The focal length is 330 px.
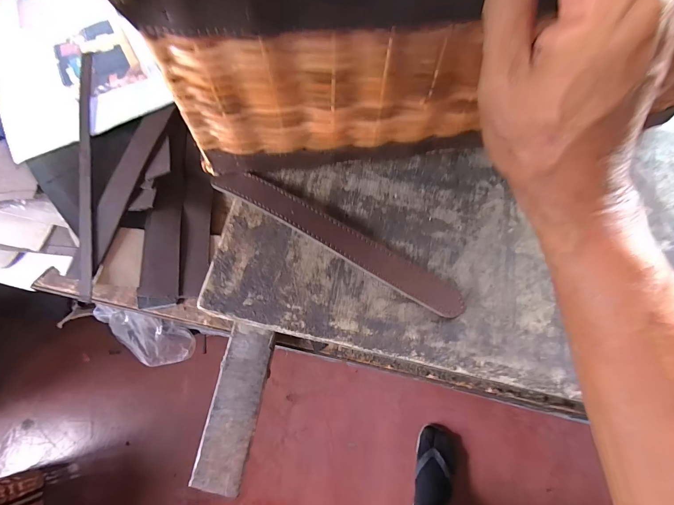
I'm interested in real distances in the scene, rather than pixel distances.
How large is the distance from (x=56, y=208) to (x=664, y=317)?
43.3 centimetres

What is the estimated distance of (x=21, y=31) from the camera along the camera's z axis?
0.40 m

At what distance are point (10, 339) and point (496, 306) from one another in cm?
143.9

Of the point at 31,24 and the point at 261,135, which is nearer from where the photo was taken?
the point at 261,135

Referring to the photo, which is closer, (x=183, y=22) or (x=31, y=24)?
(x=183, y=22)

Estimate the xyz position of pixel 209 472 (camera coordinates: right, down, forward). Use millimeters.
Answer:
(-92, 159, 237)

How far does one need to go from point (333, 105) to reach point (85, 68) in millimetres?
304

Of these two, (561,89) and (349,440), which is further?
(349,440)

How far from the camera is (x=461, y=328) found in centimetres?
25.1

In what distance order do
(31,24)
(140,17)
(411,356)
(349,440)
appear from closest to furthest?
1. (140,17)
2. (411,356)
3. (31,24)
4. (349,440)

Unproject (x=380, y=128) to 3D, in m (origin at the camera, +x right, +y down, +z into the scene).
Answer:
(0.032, -0.092, 0.247)

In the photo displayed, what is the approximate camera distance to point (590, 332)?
0.16m

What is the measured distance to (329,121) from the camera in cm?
23.5

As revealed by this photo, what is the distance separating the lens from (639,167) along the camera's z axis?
30.0 centimetres

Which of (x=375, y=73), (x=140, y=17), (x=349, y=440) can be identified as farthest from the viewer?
(x=349, y=440)

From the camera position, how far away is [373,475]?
36.25 inches

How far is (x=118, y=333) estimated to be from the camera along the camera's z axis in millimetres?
718

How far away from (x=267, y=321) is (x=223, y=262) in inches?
2.35

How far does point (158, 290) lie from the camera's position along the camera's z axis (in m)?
0.29

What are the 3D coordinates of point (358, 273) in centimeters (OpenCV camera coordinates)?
(1.6, 1.7, 26.1)

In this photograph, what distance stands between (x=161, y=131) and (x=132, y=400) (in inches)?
39.73

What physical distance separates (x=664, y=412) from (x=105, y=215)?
0.39 meters

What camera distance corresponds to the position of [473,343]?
247 mm
